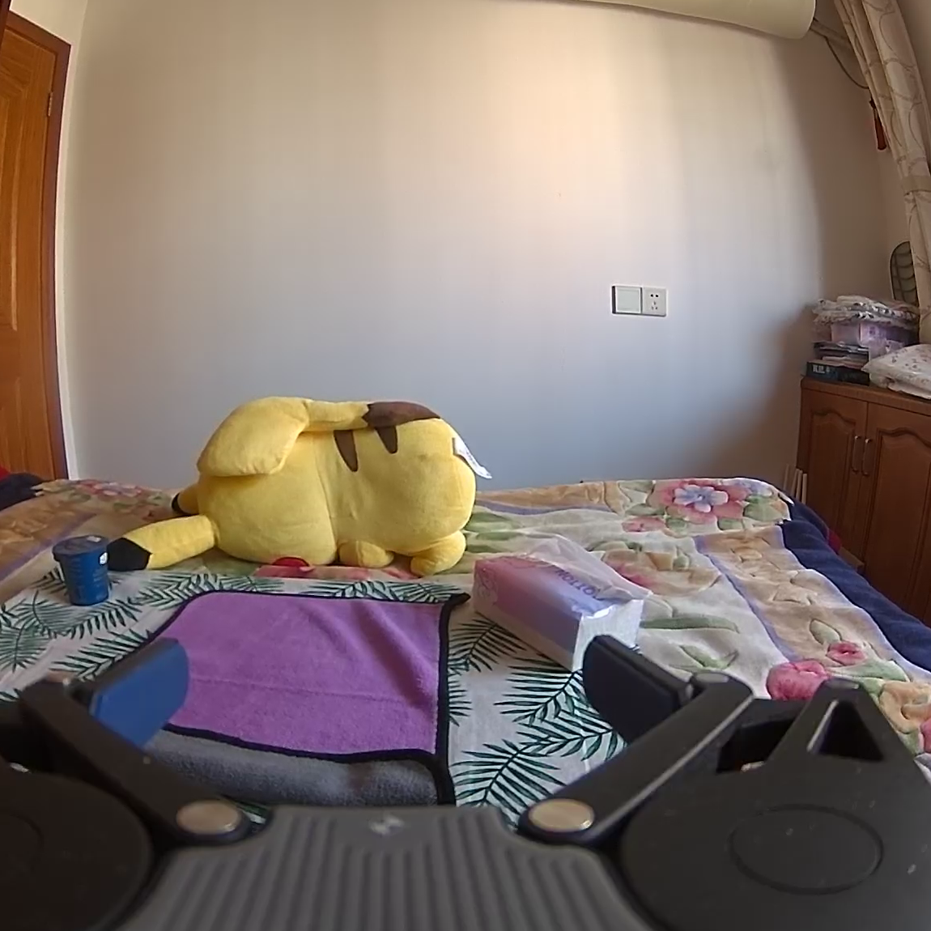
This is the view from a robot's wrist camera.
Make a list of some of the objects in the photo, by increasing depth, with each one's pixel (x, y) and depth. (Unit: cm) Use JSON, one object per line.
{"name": "purple cloth", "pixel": [294, 673], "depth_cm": 47.1}
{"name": "tissue pack", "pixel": [557, 597], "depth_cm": 49.0}
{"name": "blue cup", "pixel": [82, 561], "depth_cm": 58.3}
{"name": "yellow plush toy", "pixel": [361, 484], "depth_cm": 76.2}
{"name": "wooden door", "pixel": [831, 422], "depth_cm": 136.9}
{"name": "white wall socket", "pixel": [653, 299], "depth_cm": 156.0}

